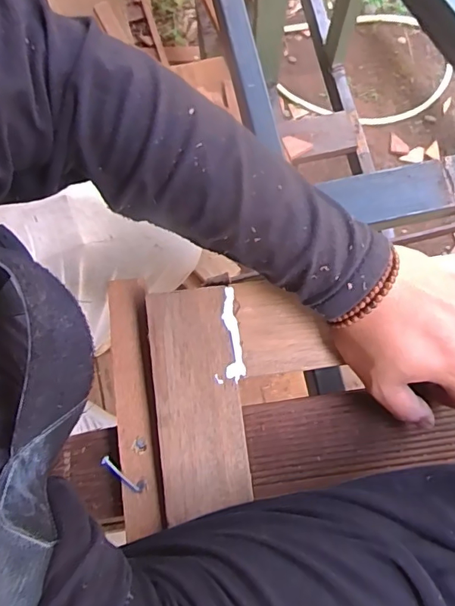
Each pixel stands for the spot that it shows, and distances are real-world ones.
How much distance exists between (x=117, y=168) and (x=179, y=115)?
0.158 feet

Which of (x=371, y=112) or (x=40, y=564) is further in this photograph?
(x=371, y=112)

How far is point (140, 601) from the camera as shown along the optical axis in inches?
8.92

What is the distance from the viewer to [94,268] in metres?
0.515

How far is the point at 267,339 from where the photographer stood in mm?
343

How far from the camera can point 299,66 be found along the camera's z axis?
6.031 feet

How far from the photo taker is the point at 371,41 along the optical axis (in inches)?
71.72

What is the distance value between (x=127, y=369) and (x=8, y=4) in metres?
0.241

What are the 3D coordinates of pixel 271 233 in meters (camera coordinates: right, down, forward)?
(0.027, -0.043, 0.287)

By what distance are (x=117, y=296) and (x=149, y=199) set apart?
111 mm

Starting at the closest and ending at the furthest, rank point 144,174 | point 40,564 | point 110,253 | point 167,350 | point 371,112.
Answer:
1. point 40,564
2. point 144,174
3. point 167,350
4. point 110,253
5. point 371,112

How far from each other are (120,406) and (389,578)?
8.24 inches

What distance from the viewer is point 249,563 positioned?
0.256 metres

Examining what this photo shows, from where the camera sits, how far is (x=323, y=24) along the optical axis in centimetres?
106.2

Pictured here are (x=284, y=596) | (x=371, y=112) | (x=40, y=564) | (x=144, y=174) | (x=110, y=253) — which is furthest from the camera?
(x=371, y=112)

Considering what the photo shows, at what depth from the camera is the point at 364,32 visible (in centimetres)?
182.4

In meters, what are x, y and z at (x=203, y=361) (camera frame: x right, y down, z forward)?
(-0.017, 0.042, 0.343)

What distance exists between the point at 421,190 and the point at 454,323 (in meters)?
0.247

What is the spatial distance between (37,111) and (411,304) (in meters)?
0.246

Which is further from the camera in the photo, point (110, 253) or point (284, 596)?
point (110, 253)

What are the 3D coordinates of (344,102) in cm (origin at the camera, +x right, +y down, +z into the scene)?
(25.3, -43.5, 102.1)

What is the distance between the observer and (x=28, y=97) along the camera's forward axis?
9.53 inches

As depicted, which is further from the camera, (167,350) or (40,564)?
(167,350)
